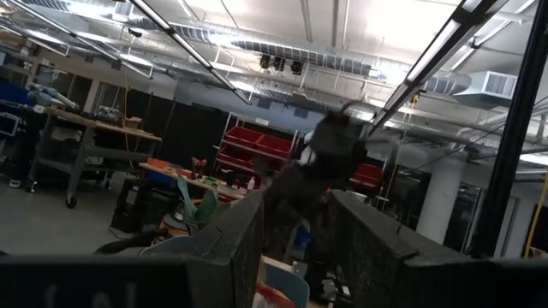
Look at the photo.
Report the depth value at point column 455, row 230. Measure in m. Relative to the camera, point column 455, row 230 sits at a depth of 4.52 m.
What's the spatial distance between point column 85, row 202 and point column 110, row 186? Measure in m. Between point column 85, row 202 and point column 110, row 186, the distance is 0.75 m.
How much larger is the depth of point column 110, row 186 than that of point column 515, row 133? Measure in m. With point column 515, row 133 set to zero depth, point column 110, row 186 sits at 3.19 m.
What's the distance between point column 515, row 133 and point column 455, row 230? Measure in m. distance from point column 515, row 133 to point column 455, row 230 is roughly 4.74 m
